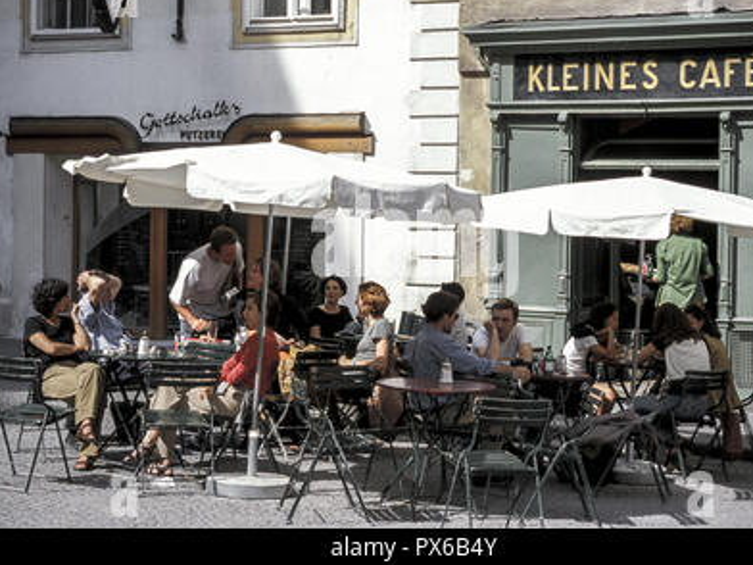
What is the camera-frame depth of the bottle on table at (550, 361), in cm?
1227.3
